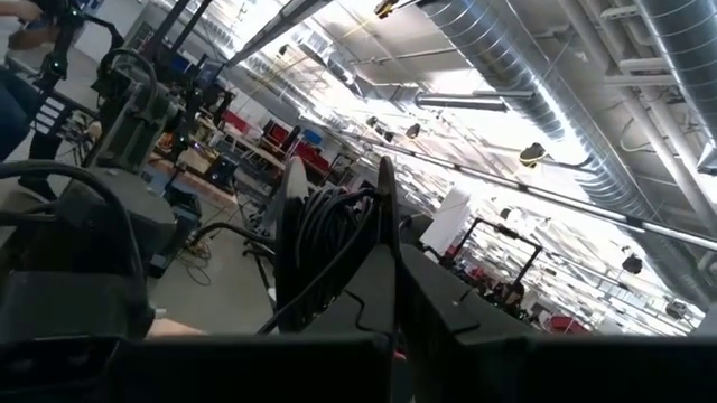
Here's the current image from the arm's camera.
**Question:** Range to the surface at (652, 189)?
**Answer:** 3.45 m

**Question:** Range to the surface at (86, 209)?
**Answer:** 0.22 m

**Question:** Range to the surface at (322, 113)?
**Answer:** 5.38 m

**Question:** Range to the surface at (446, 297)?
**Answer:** 0.07 m

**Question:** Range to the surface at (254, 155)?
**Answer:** 4.24 m

